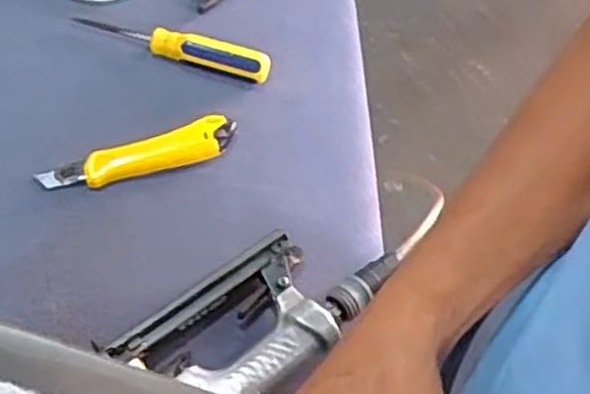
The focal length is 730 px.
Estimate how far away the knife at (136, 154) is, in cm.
63.1
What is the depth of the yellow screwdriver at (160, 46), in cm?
68.9
